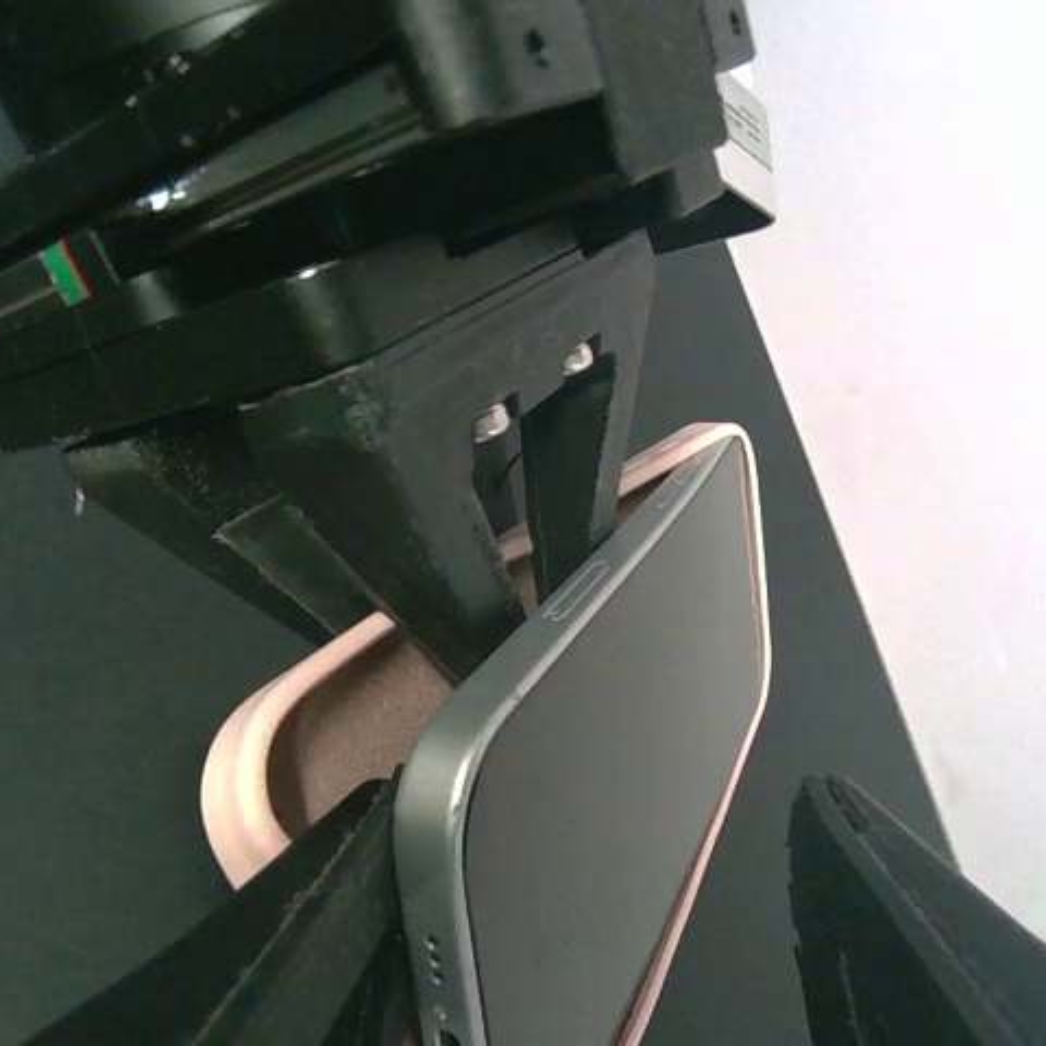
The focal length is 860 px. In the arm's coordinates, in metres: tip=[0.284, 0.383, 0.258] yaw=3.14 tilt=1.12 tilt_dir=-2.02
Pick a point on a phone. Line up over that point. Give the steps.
Phone: pixel (626, 761)
Where the gripper would land: (568, 829)
Error right in the picture ≈ 0.017 m
Error up in the picture ≈ 0.012 m
Picture right, in the arm's axes = (cos(yaw), sin(yaw)) = (cos(3.14), sin(3.14)) = (-1.000, 0.002)
Picture up, in the arm's axes = (-sin(yaw), cos(yaw)) = (-0.002, -1.000)
Move = error right * picture right + error up * picture up = 0.017 * (-1.000, 0.002) + 0.012 * (-0.002, -1.000) = (-0.017, -0.012) m
Target = tip + move = (0.284, 0.383) + (-0.017, -0.012) = (0.267, 0.371) m
Distance to move = sqrt((-0.017)^2 + (-0.012)^2) = 0.021 m
Lined up before the move (within 0.02 m)? 0.021 >= 0.02, so no
